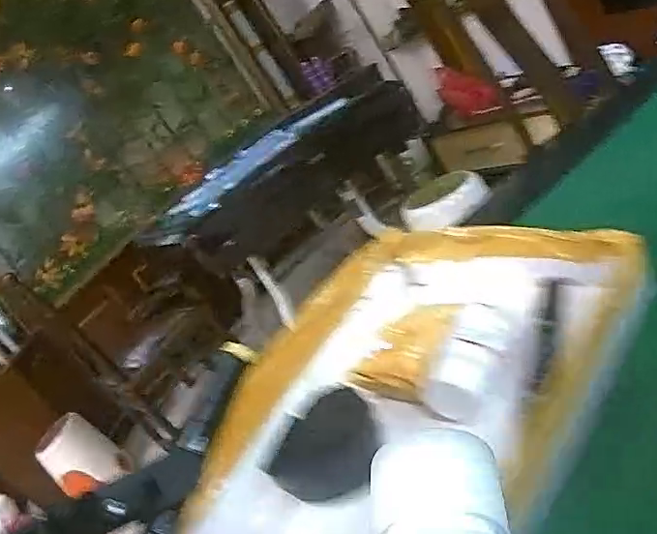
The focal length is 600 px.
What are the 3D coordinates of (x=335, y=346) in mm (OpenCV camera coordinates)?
(4, 49, 368)

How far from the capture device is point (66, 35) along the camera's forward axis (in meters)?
2.65

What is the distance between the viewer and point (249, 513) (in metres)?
0.30

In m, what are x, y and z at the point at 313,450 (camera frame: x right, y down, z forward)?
(-0.008, 0.085, 0.272)

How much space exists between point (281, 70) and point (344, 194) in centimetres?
160.2

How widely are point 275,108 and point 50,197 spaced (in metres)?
1.28

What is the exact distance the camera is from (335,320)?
0.37 metres

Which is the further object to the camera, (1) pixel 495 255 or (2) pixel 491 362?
(1) pixel 495 255

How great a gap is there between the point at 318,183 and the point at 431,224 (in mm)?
353

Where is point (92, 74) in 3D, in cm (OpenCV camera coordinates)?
(-118.4, -101.7, 272.0)

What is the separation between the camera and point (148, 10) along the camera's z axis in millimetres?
2856

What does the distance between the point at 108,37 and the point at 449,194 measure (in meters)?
2.06

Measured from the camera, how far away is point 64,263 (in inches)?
104.00

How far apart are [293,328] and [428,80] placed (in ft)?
9.35

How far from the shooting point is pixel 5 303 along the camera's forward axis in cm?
250.4

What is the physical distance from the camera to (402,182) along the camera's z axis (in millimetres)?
2819

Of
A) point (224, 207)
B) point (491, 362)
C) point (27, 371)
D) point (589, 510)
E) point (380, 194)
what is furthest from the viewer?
point (380, 194)

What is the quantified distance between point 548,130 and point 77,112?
83.33 inches

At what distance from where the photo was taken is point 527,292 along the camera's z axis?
1.034ft

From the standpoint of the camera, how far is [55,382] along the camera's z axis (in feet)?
8.09

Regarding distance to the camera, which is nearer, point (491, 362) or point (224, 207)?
point (491, 362)

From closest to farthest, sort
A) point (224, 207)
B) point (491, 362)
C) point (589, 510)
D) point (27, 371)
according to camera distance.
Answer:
point (589, 510) → point (491, 362) → point (224, 207) → point (27, 371)

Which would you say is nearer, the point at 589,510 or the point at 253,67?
the point at 589,510
